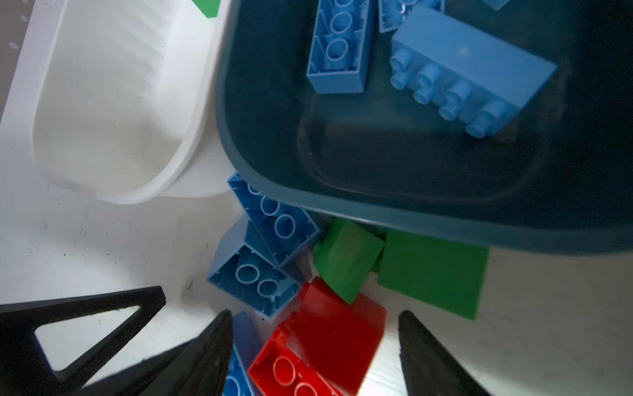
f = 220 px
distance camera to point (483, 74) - 9 cm
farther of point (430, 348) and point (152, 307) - Point (152, 307)
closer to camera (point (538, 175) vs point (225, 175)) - Point (538, 175)
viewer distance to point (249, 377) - 12 cm
